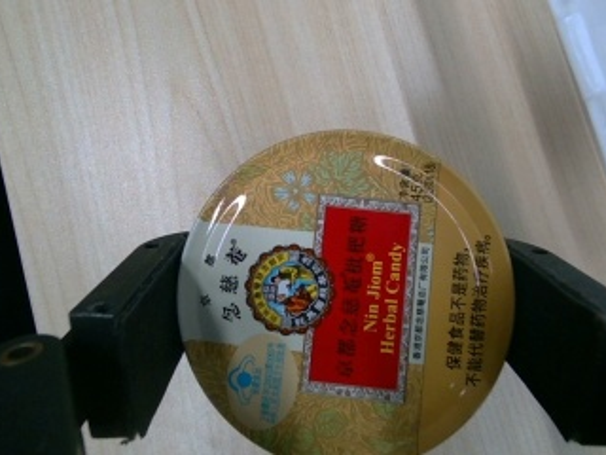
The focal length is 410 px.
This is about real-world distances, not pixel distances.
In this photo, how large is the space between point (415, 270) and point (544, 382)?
0.103ft

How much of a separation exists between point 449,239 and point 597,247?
3.94 inches

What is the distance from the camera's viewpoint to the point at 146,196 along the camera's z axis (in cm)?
14.7

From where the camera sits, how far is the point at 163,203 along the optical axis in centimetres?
14.7

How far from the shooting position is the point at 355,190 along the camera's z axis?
81 millimetres

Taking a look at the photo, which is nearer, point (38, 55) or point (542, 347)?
point (542, 347)

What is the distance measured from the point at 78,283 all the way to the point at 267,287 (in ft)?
0.319

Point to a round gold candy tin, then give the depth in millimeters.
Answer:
(343, 289), 80 millimeters

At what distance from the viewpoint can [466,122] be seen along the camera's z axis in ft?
0.489

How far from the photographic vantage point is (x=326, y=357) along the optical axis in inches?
3.15

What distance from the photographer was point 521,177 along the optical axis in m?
0.147

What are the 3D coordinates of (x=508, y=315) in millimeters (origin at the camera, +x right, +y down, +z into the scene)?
(40, 17, 81)

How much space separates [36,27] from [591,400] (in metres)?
0.199

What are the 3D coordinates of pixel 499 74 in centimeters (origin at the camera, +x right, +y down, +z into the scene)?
(7.1, -5.6, 15.0)

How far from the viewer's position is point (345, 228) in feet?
0.263

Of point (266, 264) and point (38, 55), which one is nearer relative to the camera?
point (266, 264)

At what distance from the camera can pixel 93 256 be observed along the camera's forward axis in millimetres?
145
